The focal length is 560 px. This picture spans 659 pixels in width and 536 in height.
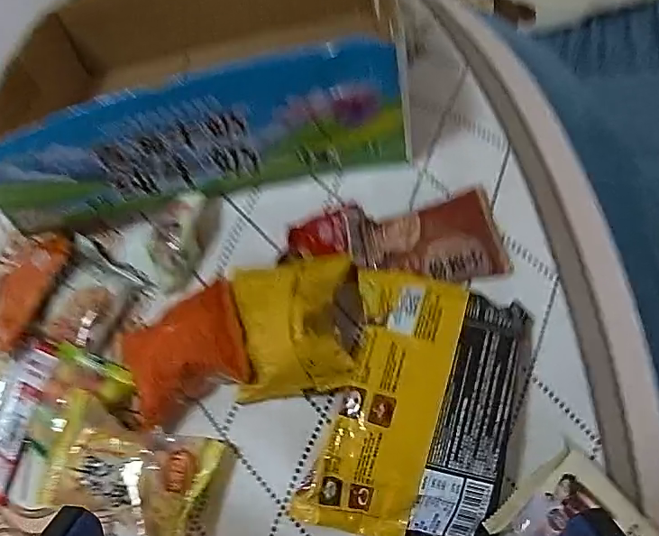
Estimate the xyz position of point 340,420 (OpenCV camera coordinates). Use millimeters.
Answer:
(6, 90, 321)

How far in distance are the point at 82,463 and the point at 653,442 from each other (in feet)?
1.279

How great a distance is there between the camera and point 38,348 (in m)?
0.425

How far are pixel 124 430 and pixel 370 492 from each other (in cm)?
17.8

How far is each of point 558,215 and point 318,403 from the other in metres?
0.215

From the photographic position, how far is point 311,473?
32.9cm

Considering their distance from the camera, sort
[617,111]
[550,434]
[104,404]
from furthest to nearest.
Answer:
[617,111], [104,404], [550,434]

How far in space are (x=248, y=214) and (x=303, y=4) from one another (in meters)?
0.274

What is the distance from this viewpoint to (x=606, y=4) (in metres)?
0.996

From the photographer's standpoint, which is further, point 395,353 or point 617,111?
point 617,111

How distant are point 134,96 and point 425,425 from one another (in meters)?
0.287

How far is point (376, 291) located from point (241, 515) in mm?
169

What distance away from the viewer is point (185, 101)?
36.7 centimetres

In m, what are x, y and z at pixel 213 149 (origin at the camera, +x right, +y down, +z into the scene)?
(-0.086, -0.090, 0.406)

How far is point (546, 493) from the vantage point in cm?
29.6

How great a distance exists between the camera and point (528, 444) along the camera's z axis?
1.048 feet

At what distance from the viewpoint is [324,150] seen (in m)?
0.416

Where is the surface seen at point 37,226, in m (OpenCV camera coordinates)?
(-0.257, -0.044, 0.448)

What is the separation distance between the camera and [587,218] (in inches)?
14.52

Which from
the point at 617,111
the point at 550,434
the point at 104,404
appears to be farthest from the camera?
the point at 617,111

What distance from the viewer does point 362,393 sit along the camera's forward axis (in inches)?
12.87

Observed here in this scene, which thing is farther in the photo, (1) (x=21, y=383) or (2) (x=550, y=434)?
(1) (x=21, y=383)
